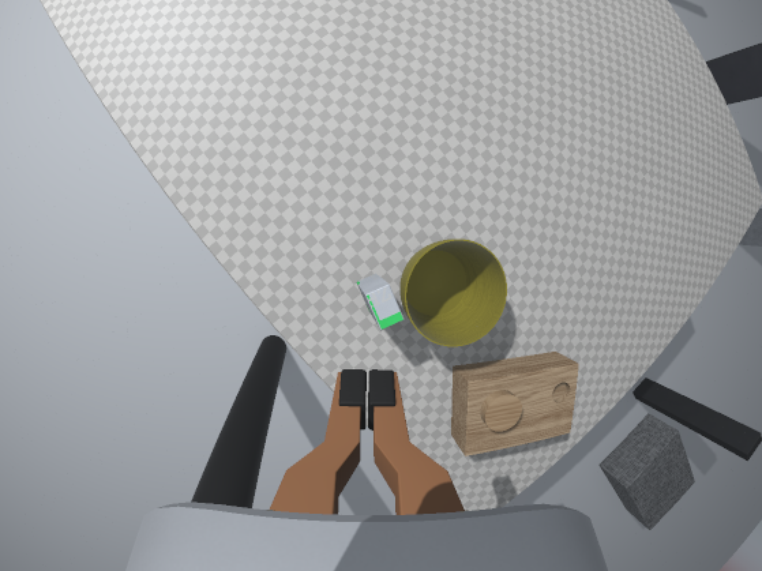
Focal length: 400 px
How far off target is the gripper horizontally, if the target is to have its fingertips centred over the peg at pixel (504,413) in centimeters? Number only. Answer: 23.4
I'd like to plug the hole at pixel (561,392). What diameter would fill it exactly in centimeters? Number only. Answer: 2.7
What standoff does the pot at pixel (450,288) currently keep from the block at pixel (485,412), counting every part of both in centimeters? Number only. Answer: 5.3
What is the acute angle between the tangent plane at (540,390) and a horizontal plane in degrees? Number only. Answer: 0
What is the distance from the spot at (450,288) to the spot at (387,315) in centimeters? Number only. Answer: 12.0
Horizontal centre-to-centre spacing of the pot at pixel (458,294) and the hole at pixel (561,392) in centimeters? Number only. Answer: 19.7
